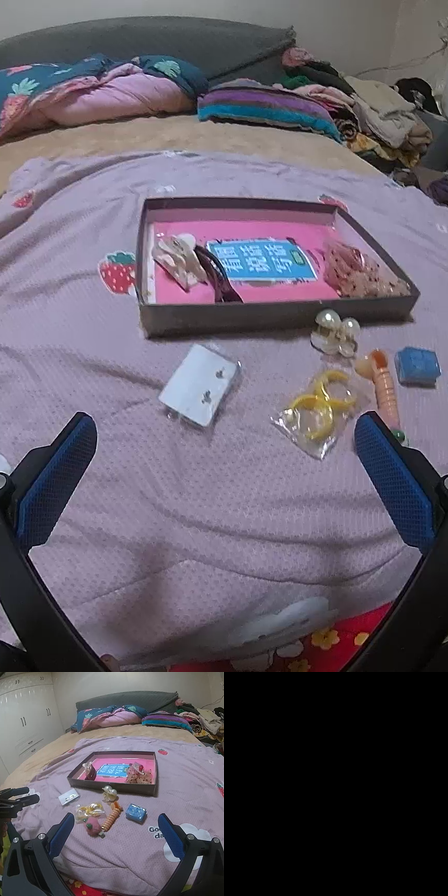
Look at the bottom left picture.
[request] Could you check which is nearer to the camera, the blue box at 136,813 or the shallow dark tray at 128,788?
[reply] The blue box.
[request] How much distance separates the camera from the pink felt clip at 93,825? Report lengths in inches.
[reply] 8.4 inches.
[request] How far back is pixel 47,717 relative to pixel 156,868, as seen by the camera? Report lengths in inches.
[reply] 69.3 inches.
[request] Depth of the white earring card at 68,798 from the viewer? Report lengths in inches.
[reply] 12.4 inches.
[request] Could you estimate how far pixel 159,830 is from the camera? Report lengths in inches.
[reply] 7.9 inches.
